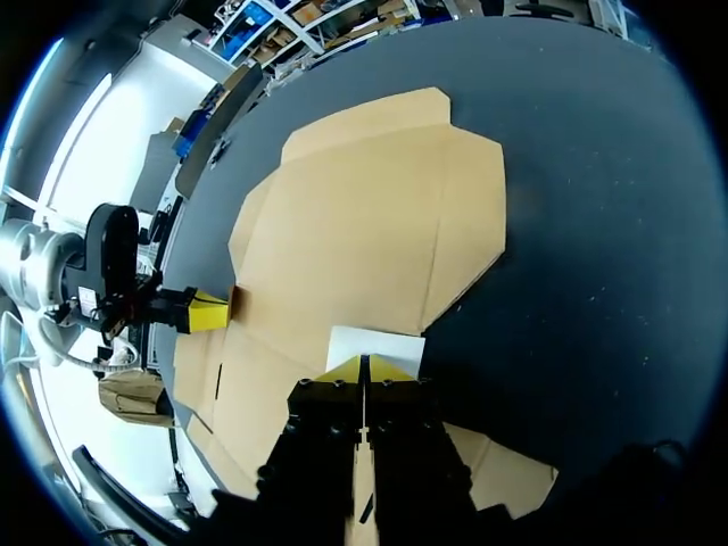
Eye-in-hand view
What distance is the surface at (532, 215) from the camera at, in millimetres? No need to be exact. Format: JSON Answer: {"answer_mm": 96}
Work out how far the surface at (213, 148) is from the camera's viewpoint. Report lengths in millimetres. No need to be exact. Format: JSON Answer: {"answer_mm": 1351}
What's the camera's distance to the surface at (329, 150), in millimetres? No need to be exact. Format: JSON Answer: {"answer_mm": 196}
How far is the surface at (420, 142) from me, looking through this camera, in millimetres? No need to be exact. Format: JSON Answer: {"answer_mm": 144}
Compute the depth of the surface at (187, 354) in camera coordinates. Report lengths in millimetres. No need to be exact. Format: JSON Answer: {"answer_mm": 226}
